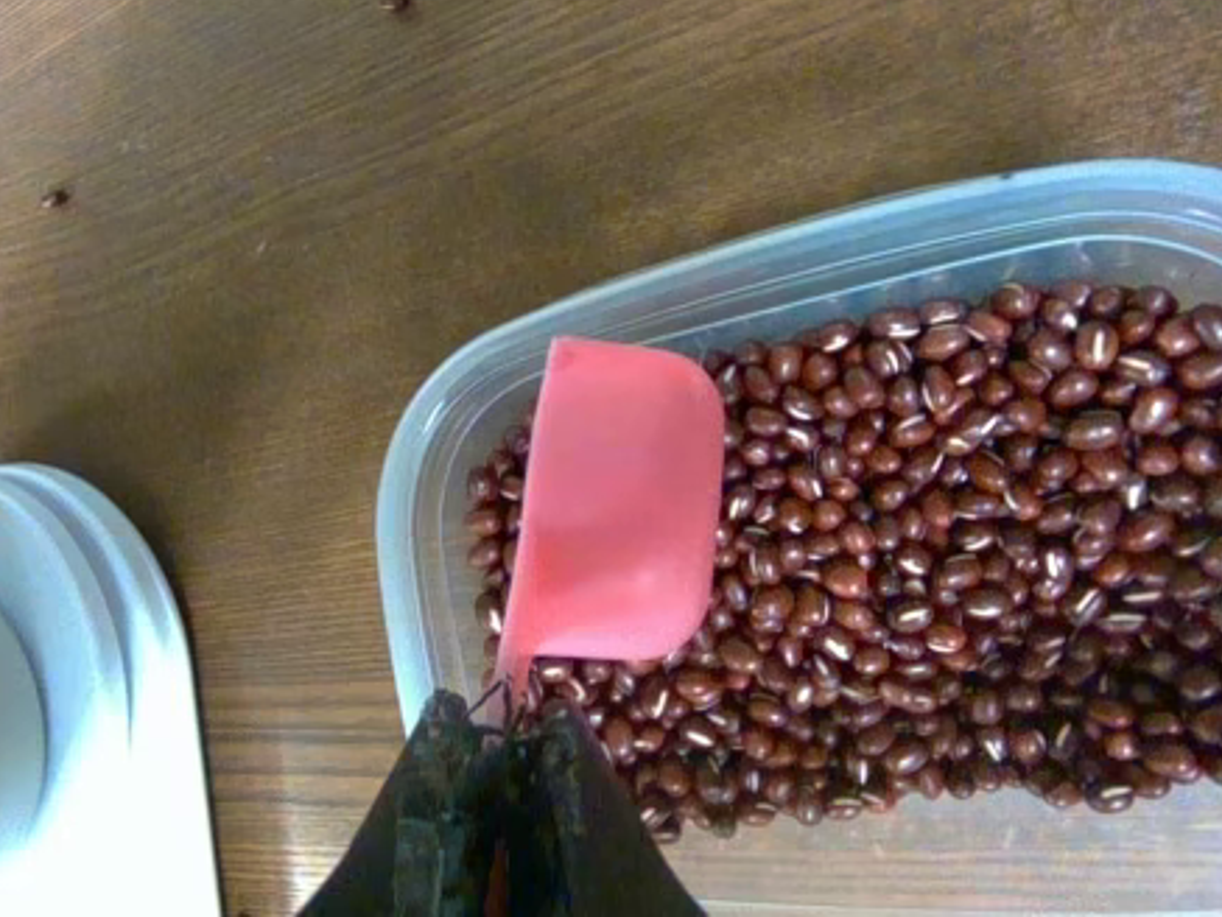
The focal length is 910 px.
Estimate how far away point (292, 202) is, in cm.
28.6
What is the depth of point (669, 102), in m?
0.230
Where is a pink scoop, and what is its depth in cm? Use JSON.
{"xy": [624, 454], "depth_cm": 11.4}
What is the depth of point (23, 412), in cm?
34.3
